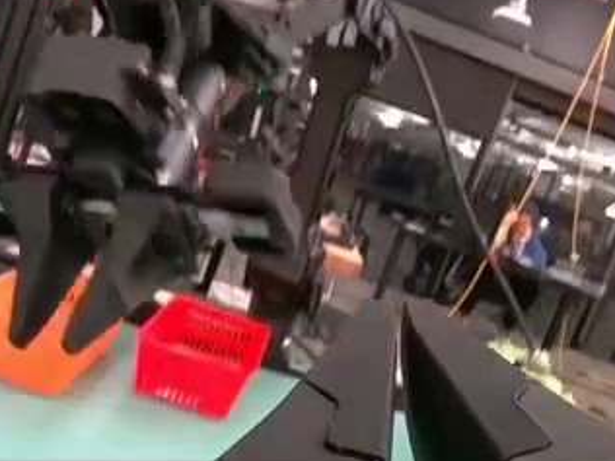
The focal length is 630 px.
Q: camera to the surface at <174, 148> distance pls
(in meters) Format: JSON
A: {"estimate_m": 0.324}
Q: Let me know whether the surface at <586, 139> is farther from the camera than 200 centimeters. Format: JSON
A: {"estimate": true}
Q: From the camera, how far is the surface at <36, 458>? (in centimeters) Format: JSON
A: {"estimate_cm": 44.1}
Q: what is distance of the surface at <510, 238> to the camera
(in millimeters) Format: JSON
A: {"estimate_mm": 3674}
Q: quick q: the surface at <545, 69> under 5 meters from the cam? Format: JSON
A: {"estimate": true}
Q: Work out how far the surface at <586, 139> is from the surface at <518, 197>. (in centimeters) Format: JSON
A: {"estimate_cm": 54.6}
